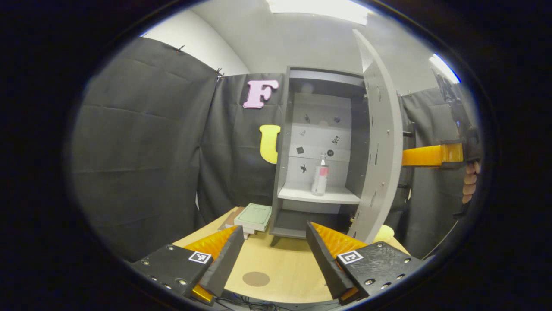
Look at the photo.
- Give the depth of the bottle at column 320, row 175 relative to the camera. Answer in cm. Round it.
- approx. 63 cm
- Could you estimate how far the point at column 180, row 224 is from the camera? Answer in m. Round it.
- approx. 0.91 m
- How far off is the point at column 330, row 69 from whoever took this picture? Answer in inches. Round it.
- approx. 21 in
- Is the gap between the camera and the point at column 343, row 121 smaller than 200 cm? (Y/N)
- Y
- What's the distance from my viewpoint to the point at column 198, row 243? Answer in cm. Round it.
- approx. 9 cm
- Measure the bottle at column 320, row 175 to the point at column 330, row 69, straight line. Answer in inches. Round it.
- approx. 25 in
